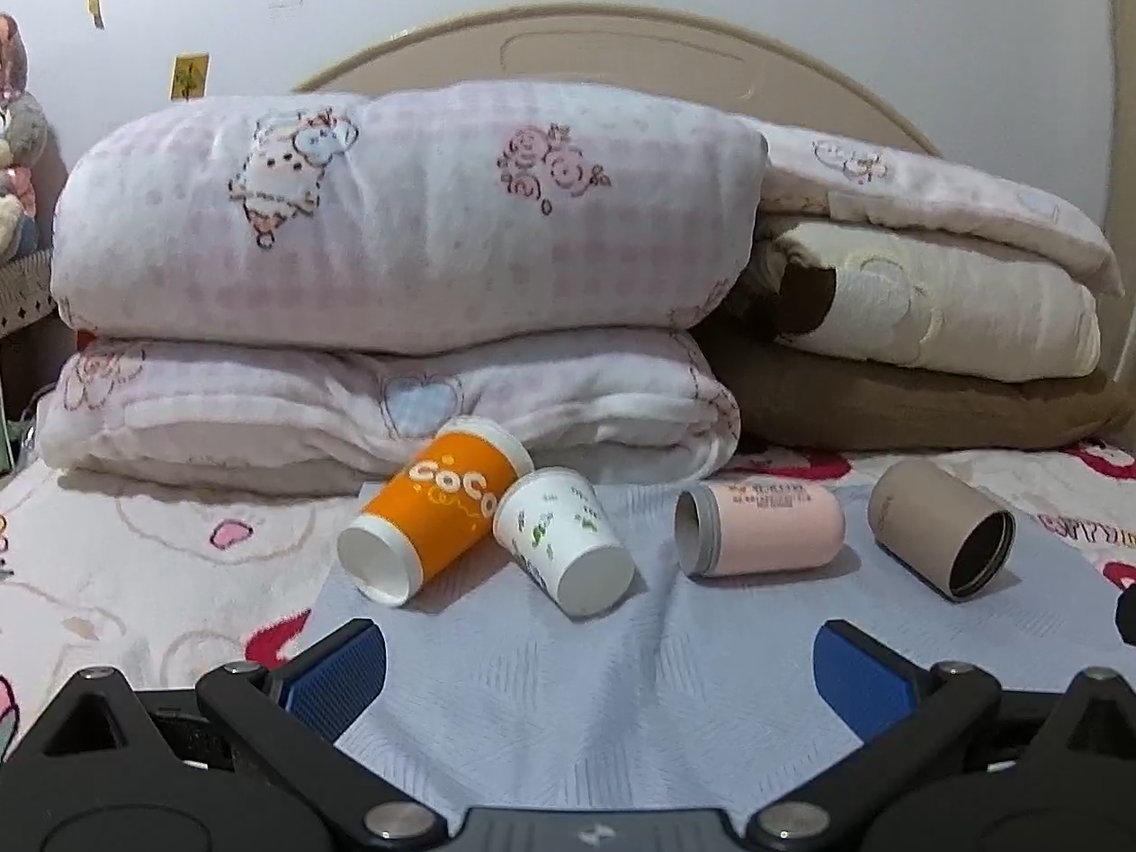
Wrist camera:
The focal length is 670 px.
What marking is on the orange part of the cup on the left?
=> It has the word "CoCo" in white letters.
What's the real length of the white patterned paper cup @ (561, 538), longest dimension? Report lengths in inches.
=> 3.9
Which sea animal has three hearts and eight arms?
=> An octopus
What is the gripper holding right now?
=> Nothing, its jaws are empty
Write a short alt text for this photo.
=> Four cups lie on their sides on a bed in front of folded bedding, with an open gripper in the foreground.
